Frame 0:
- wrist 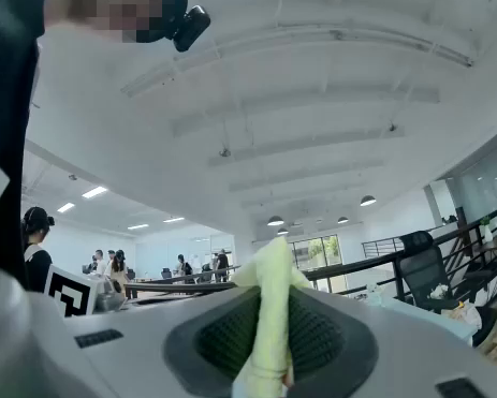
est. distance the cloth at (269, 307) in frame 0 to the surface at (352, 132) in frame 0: 4.56 m
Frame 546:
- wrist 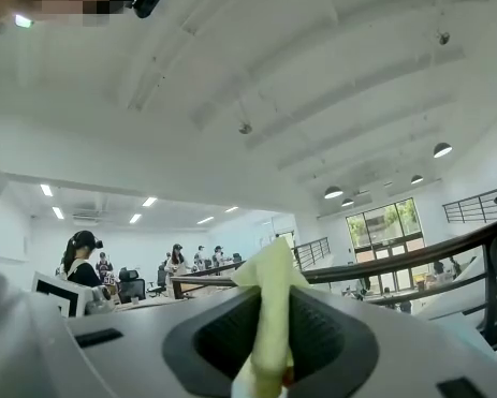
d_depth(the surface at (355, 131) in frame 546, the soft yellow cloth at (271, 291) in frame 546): 3.37 m
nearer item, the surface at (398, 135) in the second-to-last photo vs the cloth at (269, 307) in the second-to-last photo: The cloth at (269, 307) in the second-to-last photo
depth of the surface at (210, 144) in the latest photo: 3.22 m
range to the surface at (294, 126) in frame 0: 3.22 m
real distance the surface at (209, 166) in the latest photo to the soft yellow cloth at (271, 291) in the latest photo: 3.16 m
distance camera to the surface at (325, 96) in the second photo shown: 2.66 m
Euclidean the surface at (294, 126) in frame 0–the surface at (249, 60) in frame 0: 1.75 m
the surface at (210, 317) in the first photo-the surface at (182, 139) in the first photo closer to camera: The surface at (210, 317) in the first photo
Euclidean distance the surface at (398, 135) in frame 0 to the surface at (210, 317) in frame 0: 5.57 m
